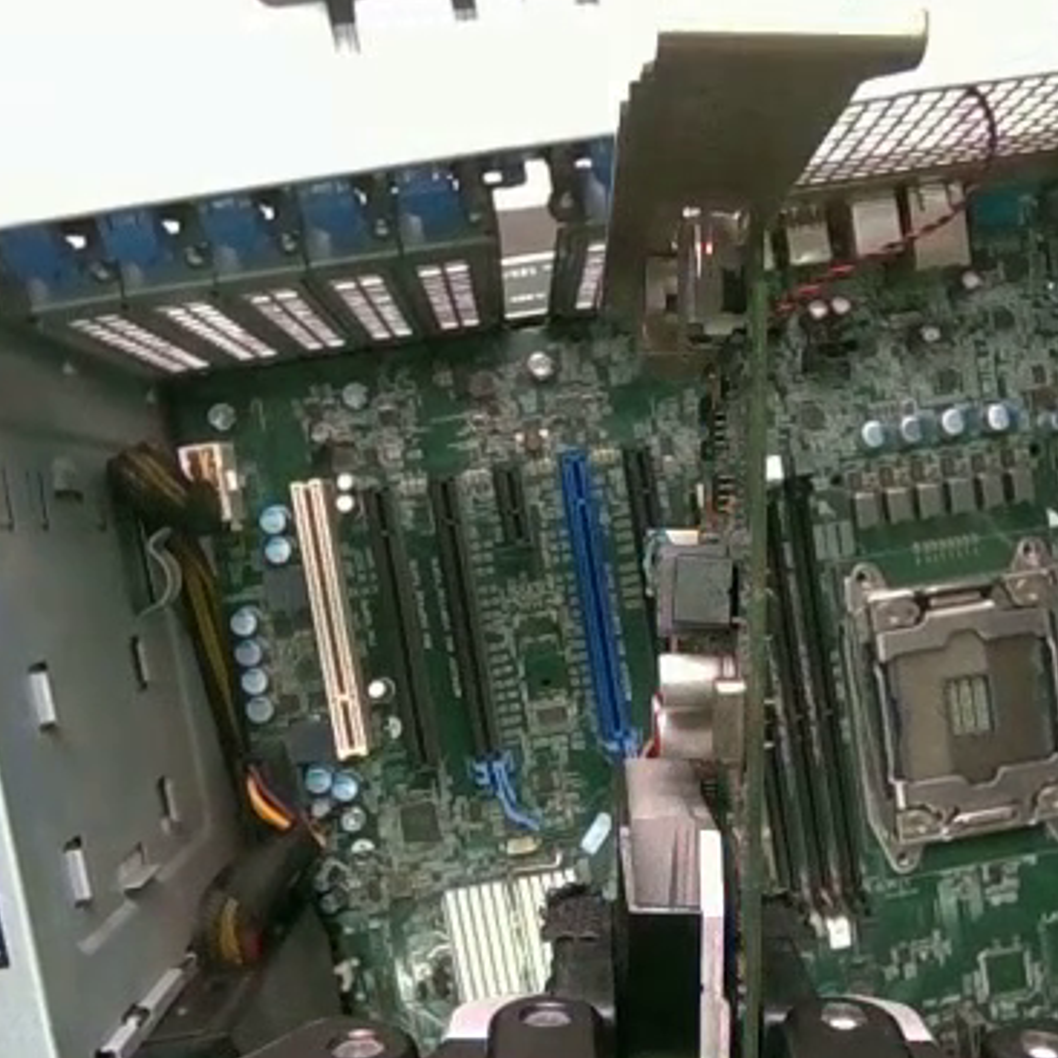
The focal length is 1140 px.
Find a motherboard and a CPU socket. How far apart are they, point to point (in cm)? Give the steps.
Motherboard: at (1001, 716), depth ≈ 37.1 cm
CPU socket: at (964, 667), depth ≈ 36.9 cm
Offset in the image plane ≈ 2.1 cm
Depth offset = 37.1 - 36.9 = 0.2 cm
Distance = sqrt(offset in the image plane^2 + depth offset^2) = sqrt(2.1^2 + 0.2^2) = 2.1 cm
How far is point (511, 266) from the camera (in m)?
0.282
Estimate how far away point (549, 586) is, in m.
0.361
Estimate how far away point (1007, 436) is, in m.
0.368
